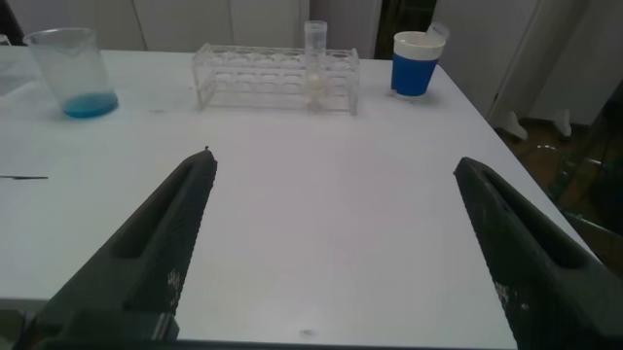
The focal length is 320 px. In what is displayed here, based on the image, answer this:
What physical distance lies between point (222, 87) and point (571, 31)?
1870 mm

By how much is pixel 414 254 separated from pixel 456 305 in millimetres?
54

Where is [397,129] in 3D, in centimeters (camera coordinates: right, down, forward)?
(12.6, -6.9, 45.0)

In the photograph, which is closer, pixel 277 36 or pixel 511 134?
pixel 277 36

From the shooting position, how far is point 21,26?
3.784 ft

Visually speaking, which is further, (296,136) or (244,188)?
(296,136)

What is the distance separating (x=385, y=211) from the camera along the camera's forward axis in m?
0.328

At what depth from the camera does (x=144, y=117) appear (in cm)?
45.7

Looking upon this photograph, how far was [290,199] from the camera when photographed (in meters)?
0.338

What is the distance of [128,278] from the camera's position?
2.72 inches

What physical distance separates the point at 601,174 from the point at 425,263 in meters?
1.441

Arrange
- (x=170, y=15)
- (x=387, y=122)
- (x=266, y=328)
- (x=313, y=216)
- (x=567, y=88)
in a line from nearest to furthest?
1. (x=266, y=328)
2. (x=313, y=216)
3. (x=387, y=122)
4. (x=170, y=15)
5. (x=567, y=88)

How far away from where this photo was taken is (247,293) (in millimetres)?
256

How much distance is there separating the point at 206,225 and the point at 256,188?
2.69 inches

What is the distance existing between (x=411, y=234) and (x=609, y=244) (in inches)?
51.10

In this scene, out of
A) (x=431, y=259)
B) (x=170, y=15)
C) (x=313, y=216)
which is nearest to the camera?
(x=431, y=259)

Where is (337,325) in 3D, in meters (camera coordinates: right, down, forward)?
(0.021, 0.111, 0.238)

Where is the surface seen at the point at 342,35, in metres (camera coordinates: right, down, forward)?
(0.126, -0.547, 1.204)

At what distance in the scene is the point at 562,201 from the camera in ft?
4.238

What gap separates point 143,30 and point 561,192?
1720mm

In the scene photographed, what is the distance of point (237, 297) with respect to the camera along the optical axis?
0.252 metres

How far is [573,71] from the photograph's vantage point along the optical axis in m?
1.650

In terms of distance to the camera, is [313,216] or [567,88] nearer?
[313,216]
